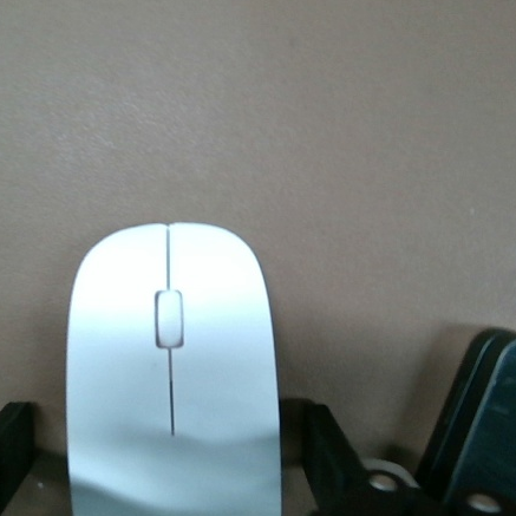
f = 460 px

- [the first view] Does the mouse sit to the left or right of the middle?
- Left.
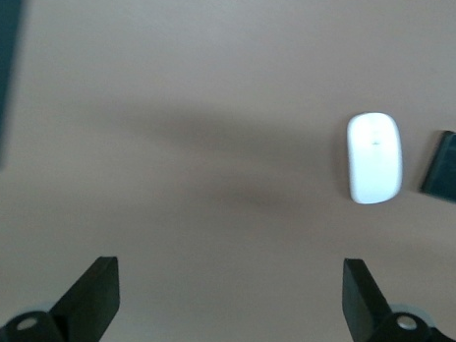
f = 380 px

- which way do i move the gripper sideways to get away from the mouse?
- Left.
